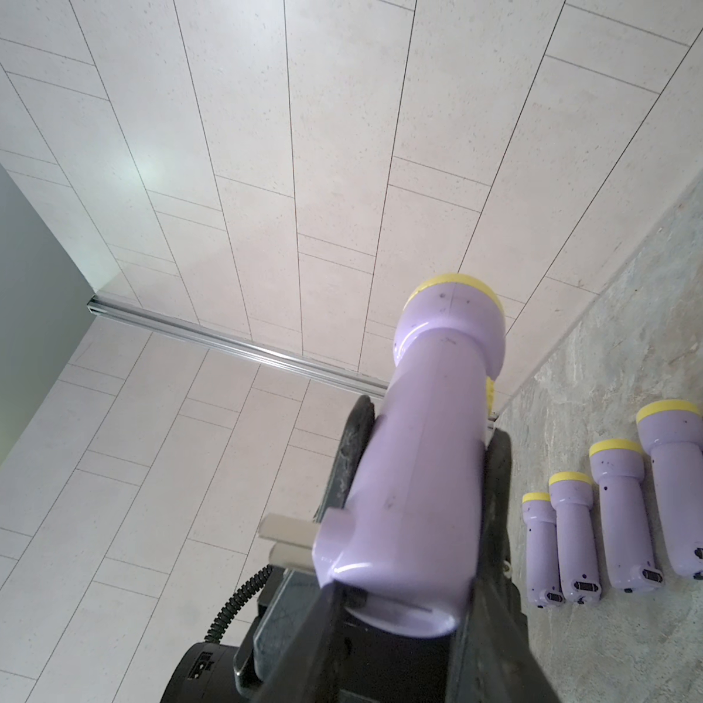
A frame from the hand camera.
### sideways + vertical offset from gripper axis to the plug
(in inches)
Left: 0.7 inches, up: 0.5 inches.

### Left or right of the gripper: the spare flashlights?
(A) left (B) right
B

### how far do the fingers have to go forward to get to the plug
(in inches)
0.4 inches.

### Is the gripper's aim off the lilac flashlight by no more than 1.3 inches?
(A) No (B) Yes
B

